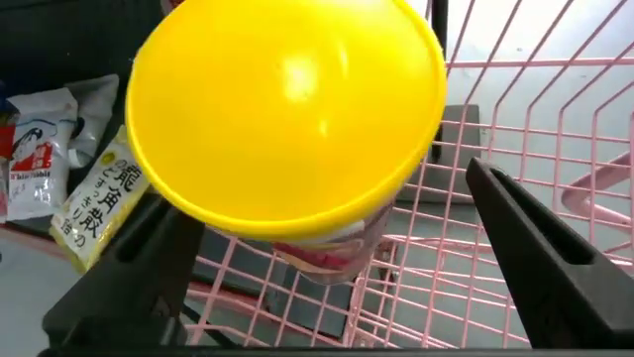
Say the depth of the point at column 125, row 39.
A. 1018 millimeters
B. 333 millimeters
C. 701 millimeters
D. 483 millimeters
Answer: D
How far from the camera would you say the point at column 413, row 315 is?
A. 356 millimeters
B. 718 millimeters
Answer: B
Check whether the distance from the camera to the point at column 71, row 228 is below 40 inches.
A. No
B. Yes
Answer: B
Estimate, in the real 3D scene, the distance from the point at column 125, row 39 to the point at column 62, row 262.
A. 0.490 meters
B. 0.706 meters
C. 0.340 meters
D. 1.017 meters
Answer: D
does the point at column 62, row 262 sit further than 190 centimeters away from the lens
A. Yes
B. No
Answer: B
